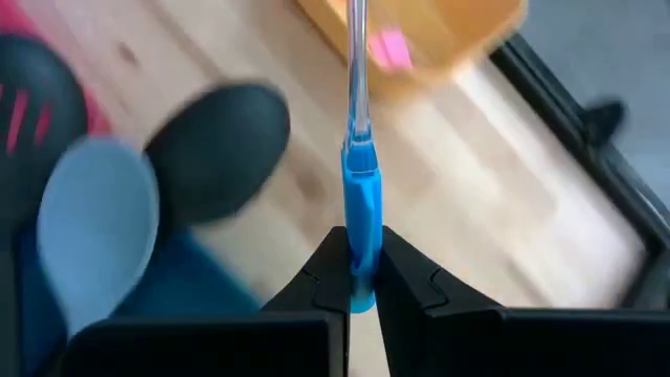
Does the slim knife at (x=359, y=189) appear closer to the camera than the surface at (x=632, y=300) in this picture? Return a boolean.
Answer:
True
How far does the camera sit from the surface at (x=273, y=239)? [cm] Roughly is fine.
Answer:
The surface at (x=273, y=239) sits about 27 centimeters away.
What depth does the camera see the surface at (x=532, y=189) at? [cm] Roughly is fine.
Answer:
Estimated at 35 centimeters.
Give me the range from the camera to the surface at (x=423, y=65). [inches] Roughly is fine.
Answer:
It's 13 inches away.
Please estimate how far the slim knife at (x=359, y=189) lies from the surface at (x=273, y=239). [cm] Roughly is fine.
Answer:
Best guess: 20 centimeters.
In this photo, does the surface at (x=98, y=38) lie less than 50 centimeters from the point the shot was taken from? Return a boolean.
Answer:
True
